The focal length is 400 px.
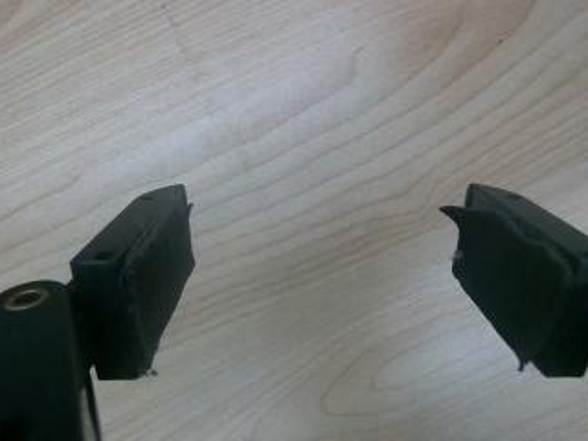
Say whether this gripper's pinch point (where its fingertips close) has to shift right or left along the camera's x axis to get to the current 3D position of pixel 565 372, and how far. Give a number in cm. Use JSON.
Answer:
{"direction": "right", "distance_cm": 4.8}

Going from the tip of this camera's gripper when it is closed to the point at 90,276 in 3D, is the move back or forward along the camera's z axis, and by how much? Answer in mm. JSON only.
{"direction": "back", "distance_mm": 36}

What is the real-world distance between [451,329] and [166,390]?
0.116m

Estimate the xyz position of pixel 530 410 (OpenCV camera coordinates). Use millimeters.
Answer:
(90, 72, 149)

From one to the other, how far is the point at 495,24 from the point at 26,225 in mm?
223

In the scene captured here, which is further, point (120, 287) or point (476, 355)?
point (476, 355)

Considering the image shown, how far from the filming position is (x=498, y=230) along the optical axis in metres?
0.089

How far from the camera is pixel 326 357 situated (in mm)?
157

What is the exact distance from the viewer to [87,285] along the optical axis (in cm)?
7.2

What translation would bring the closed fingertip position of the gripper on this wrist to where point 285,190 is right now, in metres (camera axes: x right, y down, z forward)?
(-0.009, -0.008, 0.061)

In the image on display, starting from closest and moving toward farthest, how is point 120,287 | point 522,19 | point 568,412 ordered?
point 120,287
point 568,412
point 522,19

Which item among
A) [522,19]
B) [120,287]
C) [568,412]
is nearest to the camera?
[120,287]

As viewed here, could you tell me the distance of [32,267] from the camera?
0.171 m

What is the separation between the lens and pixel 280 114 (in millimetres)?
173

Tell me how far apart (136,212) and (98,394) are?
10.9 cm

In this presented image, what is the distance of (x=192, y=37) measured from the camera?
0.594 ft

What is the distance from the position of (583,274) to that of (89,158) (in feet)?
0.594

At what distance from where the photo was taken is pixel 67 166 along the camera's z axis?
177 millimetres

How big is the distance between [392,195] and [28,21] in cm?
18.7

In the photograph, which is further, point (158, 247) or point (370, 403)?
point (370, 403)

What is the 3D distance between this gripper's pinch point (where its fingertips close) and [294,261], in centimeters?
6.0

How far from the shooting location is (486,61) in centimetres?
17.0

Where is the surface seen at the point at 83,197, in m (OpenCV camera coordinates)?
(-0.092, -0.010, 0.174)

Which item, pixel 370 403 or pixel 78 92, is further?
pixel 78 92

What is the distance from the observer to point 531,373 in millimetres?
151

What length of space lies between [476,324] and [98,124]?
181mm

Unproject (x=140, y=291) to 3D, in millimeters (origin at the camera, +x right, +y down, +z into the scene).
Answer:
(-30, 14, 79)
